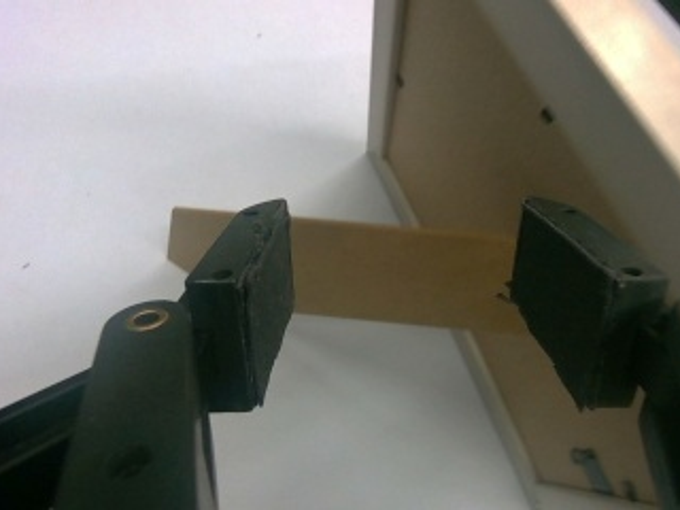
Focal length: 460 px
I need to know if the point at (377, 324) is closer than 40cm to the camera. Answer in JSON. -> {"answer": true}
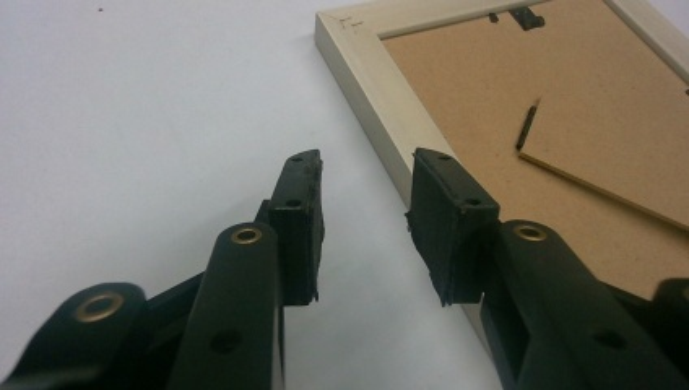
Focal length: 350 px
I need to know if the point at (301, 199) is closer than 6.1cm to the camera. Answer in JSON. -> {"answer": false}
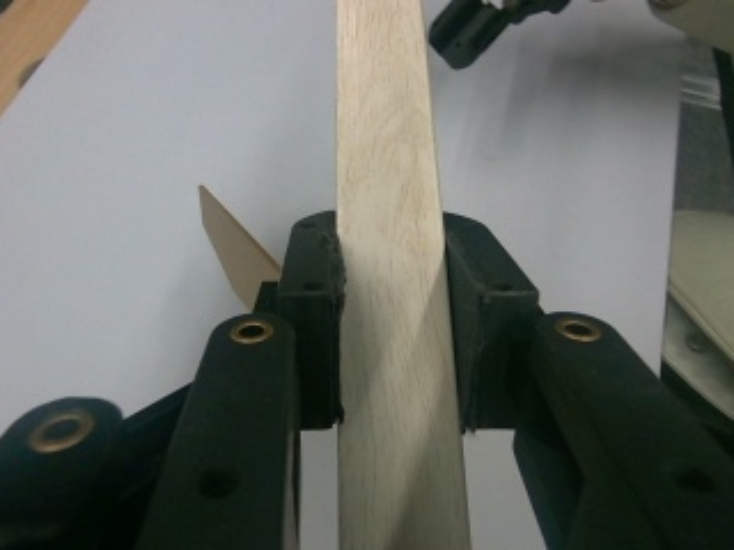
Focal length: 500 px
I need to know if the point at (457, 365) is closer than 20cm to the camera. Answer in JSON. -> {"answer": true}
